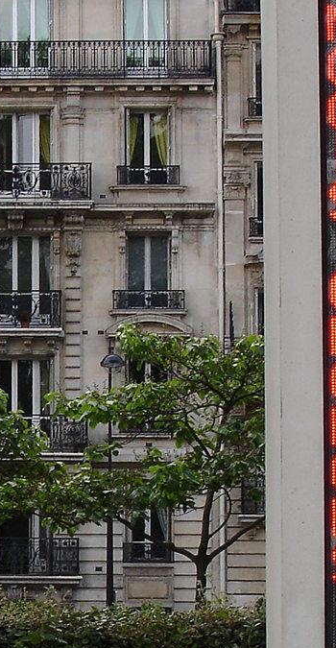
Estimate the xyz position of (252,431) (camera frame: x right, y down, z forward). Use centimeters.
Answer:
(143, 183, 2482)

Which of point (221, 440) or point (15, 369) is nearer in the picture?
point (221, 440)

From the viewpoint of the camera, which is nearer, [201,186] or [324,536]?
[324,536]

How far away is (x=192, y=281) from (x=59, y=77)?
6.80m

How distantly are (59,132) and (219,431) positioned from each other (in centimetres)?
1758

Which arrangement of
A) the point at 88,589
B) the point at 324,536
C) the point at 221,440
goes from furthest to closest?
1. the point at 88,589
2. the point at 221,440
3. the point at 324,536

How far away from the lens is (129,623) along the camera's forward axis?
9243mm

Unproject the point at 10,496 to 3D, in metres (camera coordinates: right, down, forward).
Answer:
(-2.93, 3.21, 27.20)

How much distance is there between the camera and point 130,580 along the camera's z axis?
3749cm

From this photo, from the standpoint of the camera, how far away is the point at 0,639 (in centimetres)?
913

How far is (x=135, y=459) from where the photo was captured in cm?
3770

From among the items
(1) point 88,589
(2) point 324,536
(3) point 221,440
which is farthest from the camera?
(1) point 88,589

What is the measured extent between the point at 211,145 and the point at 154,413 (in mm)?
15907

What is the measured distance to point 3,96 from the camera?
41.3 m

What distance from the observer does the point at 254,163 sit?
4002cm

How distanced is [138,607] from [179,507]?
20.4 meters

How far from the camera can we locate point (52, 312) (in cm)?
3946

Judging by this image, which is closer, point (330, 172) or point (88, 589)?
point (330, 172)

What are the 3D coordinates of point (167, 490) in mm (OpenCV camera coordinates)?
(-8, 2749, 24132)

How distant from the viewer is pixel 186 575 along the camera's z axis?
3774 centimetres

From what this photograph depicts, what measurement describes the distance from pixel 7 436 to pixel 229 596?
16.9m

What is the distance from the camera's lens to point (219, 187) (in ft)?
132

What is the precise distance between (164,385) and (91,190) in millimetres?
14826
